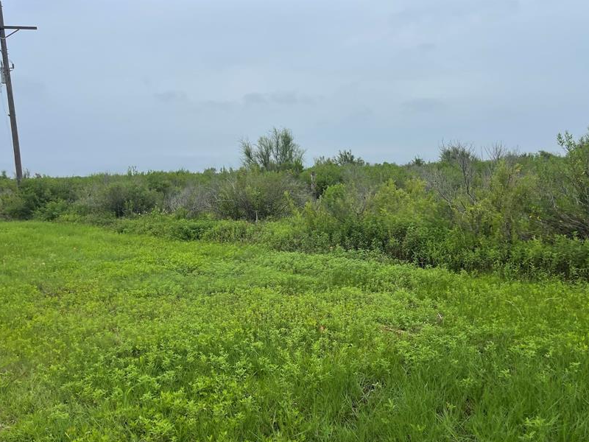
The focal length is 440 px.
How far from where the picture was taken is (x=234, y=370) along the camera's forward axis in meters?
4.27

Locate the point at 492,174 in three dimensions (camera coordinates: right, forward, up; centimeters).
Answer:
(465, 1030, 109)

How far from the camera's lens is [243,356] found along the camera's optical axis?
448 cm

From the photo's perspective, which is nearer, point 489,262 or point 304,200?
point 489,262

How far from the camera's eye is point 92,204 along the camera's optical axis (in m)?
22.3

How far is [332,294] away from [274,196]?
446 inches

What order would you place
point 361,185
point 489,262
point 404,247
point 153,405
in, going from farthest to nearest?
point 361,185, point 404,247, point 489,262, point 153,405

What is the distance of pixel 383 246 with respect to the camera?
33.9 ft

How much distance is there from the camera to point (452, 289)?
22.0 ft

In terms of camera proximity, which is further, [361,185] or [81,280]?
[361,185]

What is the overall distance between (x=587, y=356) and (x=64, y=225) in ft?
68.0

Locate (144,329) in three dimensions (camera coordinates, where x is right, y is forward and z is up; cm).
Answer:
(-183, 549, -133)

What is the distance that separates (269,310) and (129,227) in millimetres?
13217

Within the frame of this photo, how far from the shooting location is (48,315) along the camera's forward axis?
6.50 m

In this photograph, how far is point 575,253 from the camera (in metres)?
7.31

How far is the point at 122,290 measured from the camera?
7925 millimetres

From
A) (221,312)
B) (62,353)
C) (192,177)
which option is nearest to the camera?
(62,353)

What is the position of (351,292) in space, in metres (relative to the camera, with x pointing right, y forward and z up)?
(0.89, 6.86, -1.10)

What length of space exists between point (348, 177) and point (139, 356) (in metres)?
17.7

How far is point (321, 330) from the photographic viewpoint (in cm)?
520

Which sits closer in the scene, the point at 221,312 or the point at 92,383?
the point at 92,383

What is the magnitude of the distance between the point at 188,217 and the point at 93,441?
15.3m

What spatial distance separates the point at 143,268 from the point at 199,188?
35.5ft
